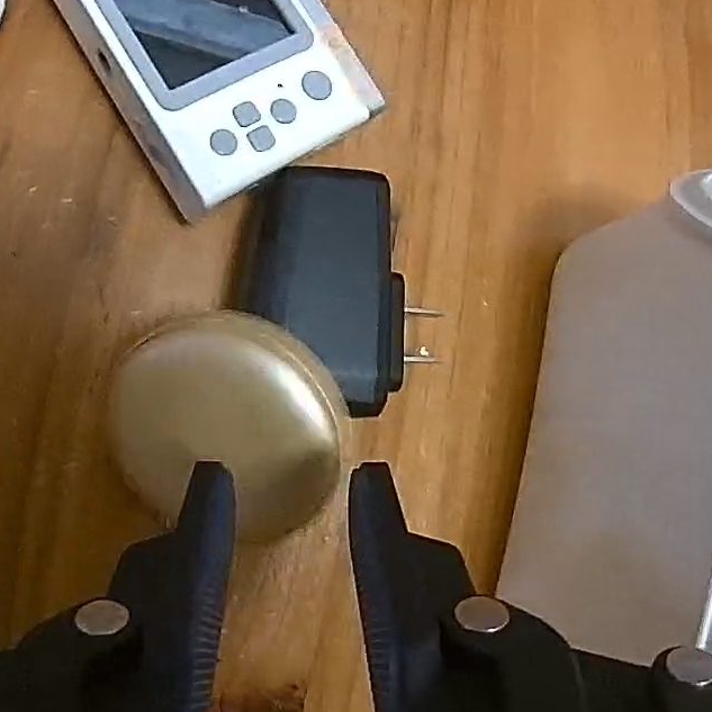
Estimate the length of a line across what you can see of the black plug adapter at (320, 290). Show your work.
True span ≈ 3.9 cm
Endpoints: (238, 289), (404, 292)
Span in pixels = √((404 − 238)² + (292 − 289)²) = 166 px
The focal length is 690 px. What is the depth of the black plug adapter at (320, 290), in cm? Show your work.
Depth = focal length × true span / span in pixels = 690 × 3.9 / 166 = 16.2 cm
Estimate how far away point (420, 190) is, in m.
0.197
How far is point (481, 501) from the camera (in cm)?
19.3
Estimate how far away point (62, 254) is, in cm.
16.1
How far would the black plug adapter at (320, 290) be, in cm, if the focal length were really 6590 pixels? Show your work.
Depth = focal length × true span / span in pixels = 6590 × 3.9 / 166 = 154.8 cm
